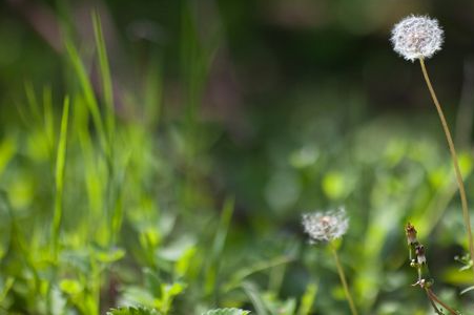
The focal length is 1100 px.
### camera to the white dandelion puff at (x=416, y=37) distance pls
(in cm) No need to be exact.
82

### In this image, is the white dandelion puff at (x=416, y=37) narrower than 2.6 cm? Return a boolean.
False

